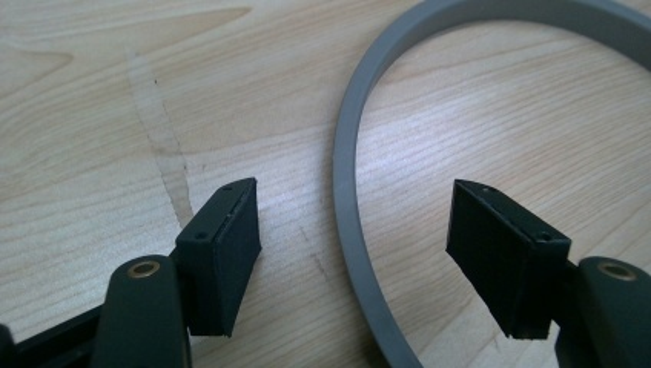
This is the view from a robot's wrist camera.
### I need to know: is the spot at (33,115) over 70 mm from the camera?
yep

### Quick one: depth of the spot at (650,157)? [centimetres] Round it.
15 cm

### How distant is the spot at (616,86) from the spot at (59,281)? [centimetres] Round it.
24 cm

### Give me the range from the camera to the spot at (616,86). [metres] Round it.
0.16 m

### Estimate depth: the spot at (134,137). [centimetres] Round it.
12 cm

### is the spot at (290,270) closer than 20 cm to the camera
yep

